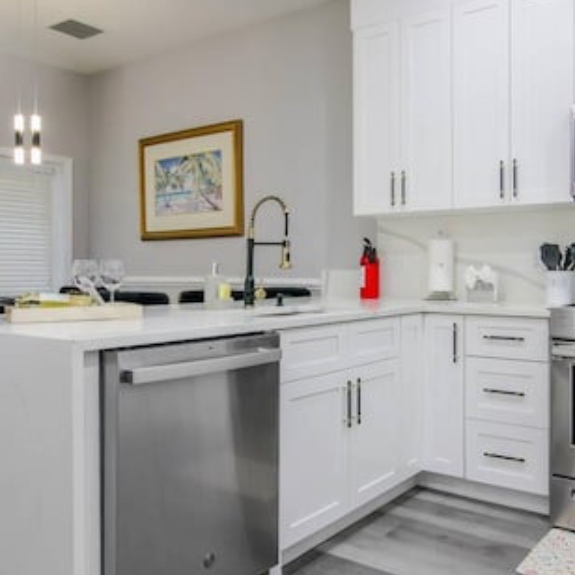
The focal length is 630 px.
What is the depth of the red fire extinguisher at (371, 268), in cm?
382.2
